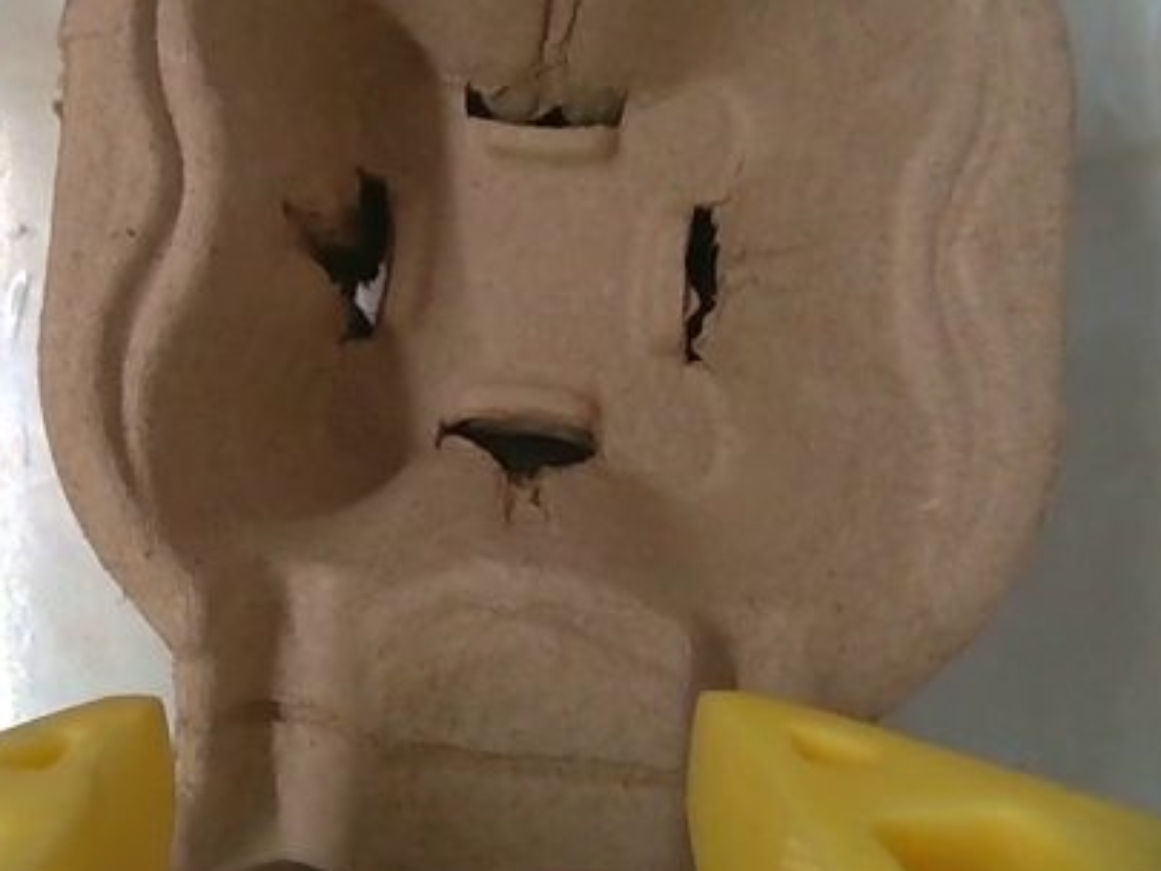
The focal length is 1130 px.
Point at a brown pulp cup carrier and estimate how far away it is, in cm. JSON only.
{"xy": [554, 308], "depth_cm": 15.4}
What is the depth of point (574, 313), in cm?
15.4
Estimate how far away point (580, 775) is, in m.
0.113
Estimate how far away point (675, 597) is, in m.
0.119
